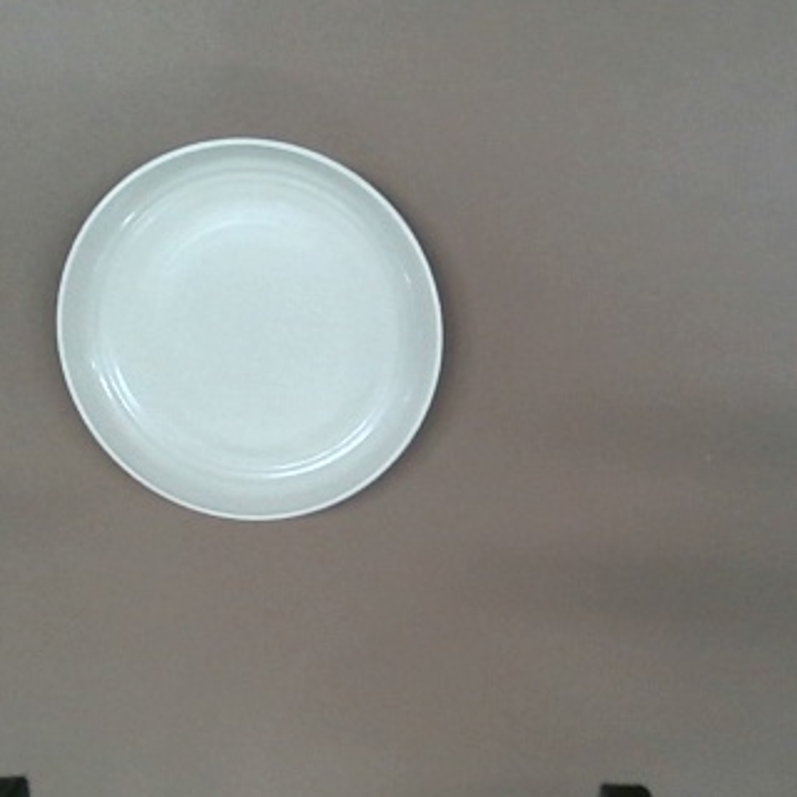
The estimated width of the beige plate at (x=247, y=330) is 0.200 metres.
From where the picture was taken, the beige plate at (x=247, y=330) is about 0.517 metres away.
